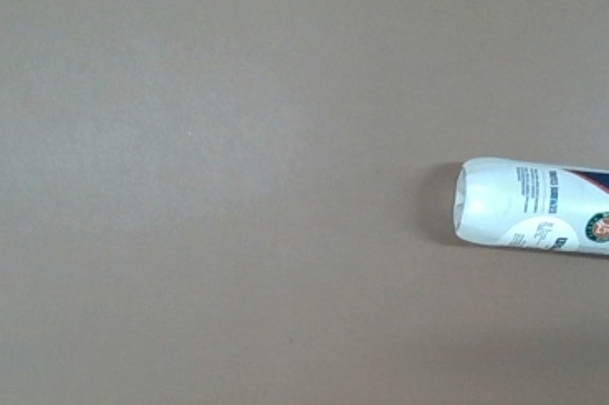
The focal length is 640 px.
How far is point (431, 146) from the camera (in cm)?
59.1
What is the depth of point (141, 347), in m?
0.622
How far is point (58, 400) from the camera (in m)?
0.631
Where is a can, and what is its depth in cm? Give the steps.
Position in the image: (513, 202)
Edges: (582, 251), (590, 169)
Apparent size = sqrt((590 - 582)^2 + (251 - 169)^2) = 82 px
Actual size ≈ 6.9 cm
Depth = focal length * actual size / apparent size = 640 * 6.9 / 82 = 53.9 cm
